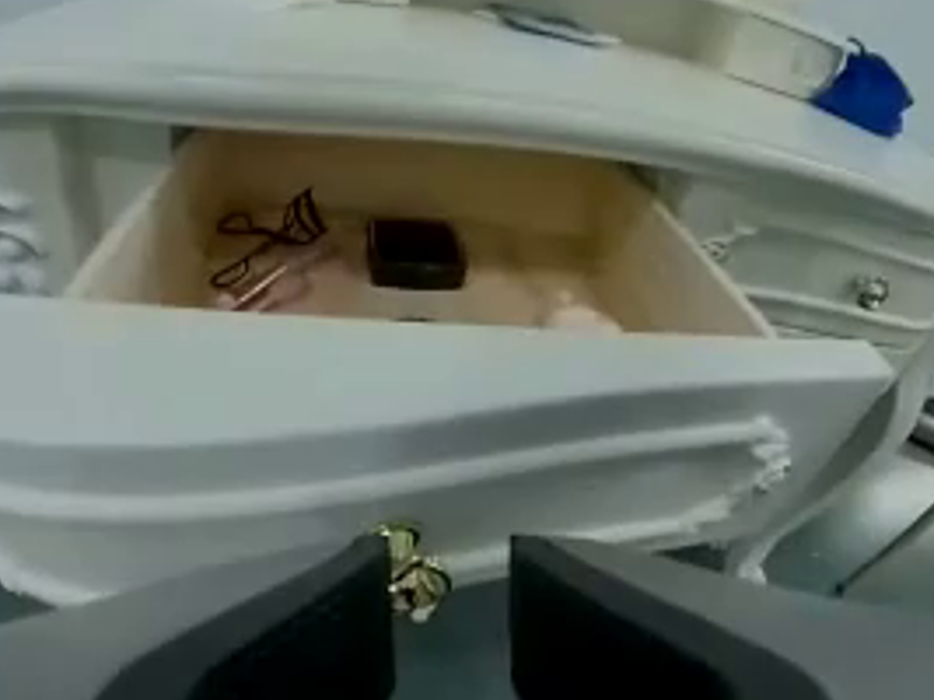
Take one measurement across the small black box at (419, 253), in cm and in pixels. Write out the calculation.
Real size ≈ 6.6 cm
Endpoints: (365, 253), (463, 253)
Size in the image = 463 - 365 = 98 px
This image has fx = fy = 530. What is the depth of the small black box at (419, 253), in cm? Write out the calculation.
Distance = focal length * real size / size in the image = 530 * 6.6 / 98 = 35.7 cm
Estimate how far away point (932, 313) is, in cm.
41.2
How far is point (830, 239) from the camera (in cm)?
37.0
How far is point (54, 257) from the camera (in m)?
0.308
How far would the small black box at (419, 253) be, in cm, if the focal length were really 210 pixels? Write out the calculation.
Distance = focal length * real size / size in the image = 210 * 6.6 / 98 = 14.1 cm
